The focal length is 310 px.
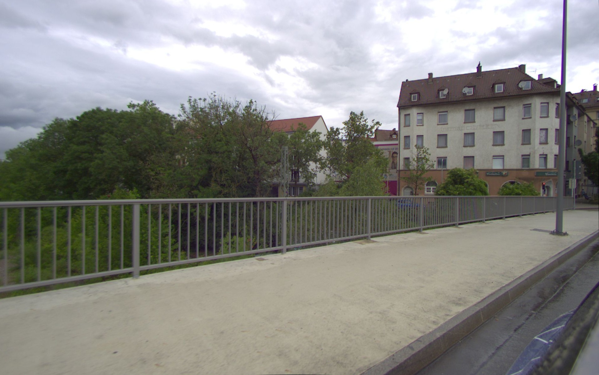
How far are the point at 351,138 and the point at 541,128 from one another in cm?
2383

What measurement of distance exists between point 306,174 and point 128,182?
23.8m

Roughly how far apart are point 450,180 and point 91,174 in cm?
4424

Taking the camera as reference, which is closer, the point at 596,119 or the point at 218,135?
the point at 218,135

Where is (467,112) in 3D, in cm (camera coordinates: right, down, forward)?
(2362, -951, 4264)

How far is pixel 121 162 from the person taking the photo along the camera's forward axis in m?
39.9

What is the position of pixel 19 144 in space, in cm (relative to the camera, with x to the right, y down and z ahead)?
(-6635, -907, 7452)

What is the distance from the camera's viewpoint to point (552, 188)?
39134 mm

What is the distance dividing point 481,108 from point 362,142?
18.0 meters

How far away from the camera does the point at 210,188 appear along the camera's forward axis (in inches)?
1316

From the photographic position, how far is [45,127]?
53.3 meters

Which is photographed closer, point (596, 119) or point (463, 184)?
point (463, 184)

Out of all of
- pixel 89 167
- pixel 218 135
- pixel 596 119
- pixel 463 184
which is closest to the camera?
pixel 463 184

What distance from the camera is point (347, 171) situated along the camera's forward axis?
34670 millimetres

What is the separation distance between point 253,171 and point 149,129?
21.3 m

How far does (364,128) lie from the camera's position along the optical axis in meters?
37.5

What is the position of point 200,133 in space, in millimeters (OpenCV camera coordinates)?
(-10953, -5574, 35660)

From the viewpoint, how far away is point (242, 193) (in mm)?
41203

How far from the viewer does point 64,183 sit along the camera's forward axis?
45.5 metres

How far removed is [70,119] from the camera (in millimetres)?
52874

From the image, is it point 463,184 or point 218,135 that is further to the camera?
point 218,135

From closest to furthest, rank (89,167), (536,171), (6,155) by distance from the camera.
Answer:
(536,171) → (89,167) → (6,155)

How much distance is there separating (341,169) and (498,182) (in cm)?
2276
